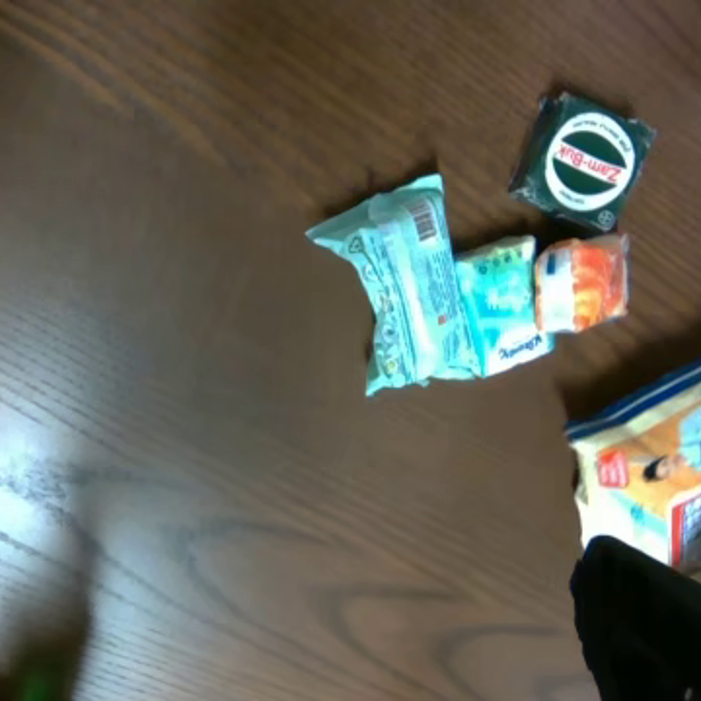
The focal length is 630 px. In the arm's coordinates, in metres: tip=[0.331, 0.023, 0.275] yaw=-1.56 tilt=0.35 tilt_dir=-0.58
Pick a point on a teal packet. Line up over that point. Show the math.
Teal packet: pixel (390, 234)
Where the gripper would land: (165, 327)
Error right in the image ~ 0.122 m
Error up in the image ~ 0.056 m
Image right, in the arm's axes = (cos(yaw), sin(yaw)) = (cos(-1.56), sin(-1.56)) = (0.011, -1.000)
Image up, in the arm's axes = (-sin(yaw), cos(yaw)) = (1.000, 0.011)
Move = error right * image right + error up * image up = 0.122 * (0.011, -1.000) + 0.056 * (1.000, 0.011) = (0.057, -0.121) m
New position = tip + move = (0.331, 0.023) + (0.057, -0.121) = (0.388, -0.098) m
Distance to move = sqrt(0.057**2 + (-0.121)**2) = 0.134 m
Lined up already (within 0.02 m)? 0.134 >= 0.02, so no
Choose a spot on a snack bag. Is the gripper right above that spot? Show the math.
Snack bag: pixel (668, 448)
Where the gripper would land: (165, 327)
Error right in the image ~ 0.314 m
Error up in the image ~ -0.075 m
Image right, in the arm's axes = (cos(yaw), sin(yaw)) = (cos(-1.56), sin(-1.56)) = (0.011, -1.000)
Image up, in the arm's axes = (-sin(yaw), cos(yaw)) = (1.000, 0.011)
Move = error right * image right + error up * image up = 0.314 * (0.011, -1.000) + (-0.075) * (1.000, 0.011) = (-0.072, -0.315) m
New position = tip + move = (0.331, 0.023) + (-0.072, -0.315) = (0.259, -0.292) m
Distance to move = sqrt((-0.072)**2 + (-0.315)**2) = 0.323 m
Lined up (within 0.02 m)? 0.323 >= 0.02, so no
